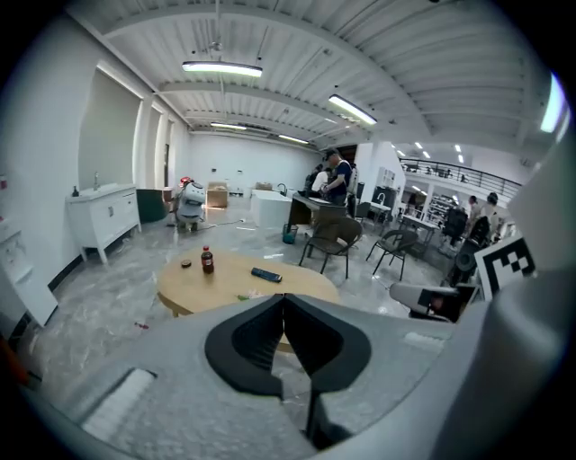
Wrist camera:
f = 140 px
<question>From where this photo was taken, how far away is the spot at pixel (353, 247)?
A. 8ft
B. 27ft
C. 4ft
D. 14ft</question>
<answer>A. 8ft</answer>
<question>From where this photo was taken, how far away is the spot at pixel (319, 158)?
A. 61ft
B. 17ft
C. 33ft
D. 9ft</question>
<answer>B. 17ft</answer>
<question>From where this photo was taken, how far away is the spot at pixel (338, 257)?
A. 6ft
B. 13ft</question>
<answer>A. 6ft</answer>
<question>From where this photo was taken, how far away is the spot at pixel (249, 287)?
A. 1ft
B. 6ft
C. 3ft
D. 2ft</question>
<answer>D. 2ft</answer>
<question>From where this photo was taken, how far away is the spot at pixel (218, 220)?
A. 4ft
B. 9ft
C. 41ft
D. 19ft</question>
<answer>B. 9ft</answer>
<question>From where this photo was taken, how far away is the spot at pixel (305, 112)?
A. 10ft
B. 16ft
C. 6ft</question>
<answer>A. 10ft</answer>
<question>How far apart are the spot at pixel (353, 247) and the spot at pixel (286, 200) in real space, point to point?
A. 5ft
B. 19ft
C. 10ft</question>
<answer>A. 5ft</answer>
